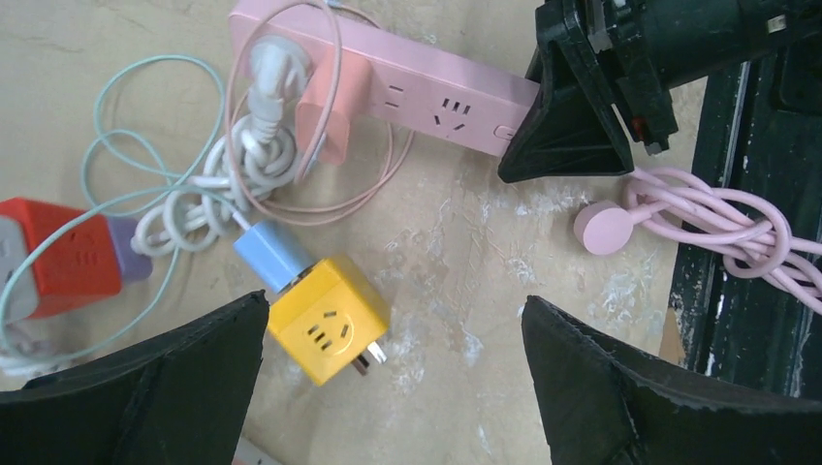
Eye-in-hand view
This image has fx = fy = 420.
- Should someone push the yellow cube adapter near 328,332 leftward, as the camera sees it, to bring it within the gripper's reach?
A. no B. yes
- A.
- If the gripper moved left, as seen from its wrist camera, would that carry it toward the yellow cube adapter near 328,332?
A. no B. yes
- B.
